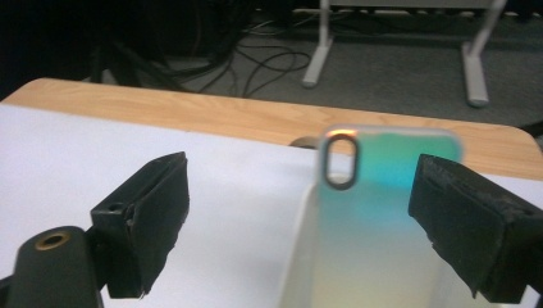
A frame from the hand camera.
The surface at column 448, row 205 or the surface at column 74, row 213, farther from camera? The surface at column 74, row 213.
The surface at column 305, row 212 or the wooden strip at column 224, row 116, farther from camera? The wooden strip at column 224, row 116.
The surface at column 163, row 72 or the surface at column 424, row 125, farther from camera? The surface at column 163, row 72.
